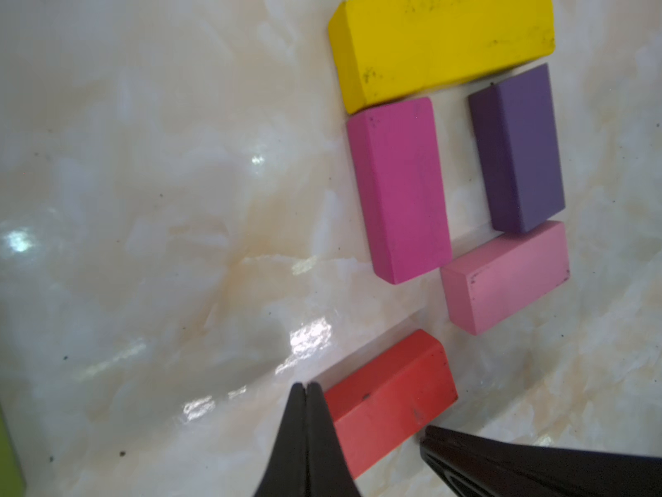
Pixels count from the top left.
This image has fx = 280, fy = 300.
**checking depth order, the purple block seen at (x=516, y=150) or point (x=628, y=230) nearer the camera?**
the purple block seen at (x=516, y=150)

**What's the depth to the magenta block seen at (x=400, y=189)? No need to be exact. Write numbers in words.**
ten centimetres

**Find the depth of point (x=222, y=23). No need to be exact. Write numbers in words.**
eight centimetres

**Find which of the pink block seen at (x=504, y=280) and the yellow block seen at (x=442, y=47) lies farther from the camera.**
the pink block

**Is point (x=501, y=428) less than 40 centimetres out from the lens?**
yep

